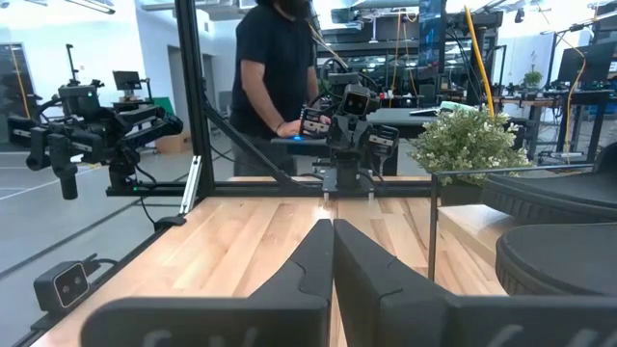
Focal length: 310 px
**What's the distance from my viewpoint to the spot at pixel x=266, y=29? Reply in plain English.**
The depth of the spot at pixel x=266, y=29 is 105.0 centimeters.

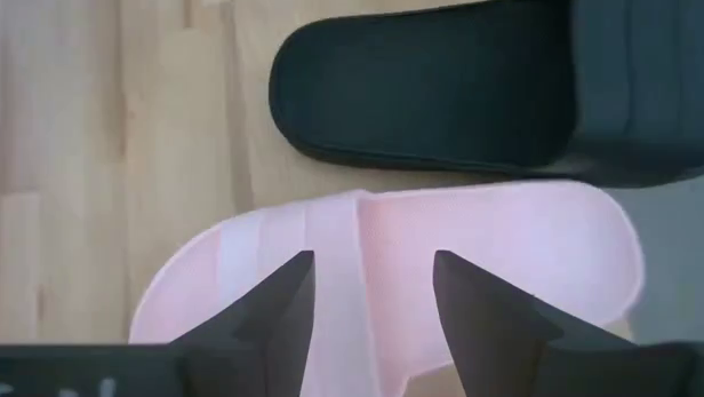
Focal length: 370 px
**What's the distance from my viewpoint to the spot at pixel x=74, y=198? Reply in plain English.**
The depth of the spot at pixel x=74, y=198 is 37.2 centimeters.

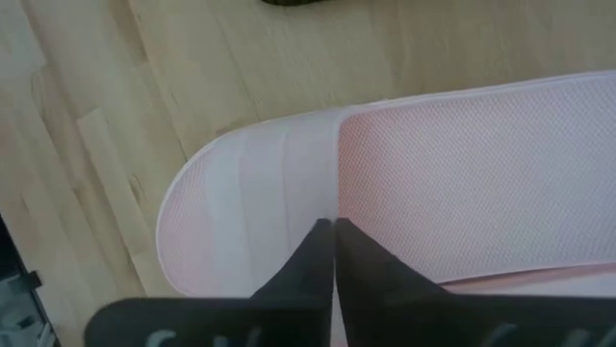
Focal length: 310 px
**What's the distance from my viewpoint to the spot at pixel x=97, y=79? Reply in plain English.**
The depth of the spot at pixel x=97, y=79 is 37.1 centimeters.

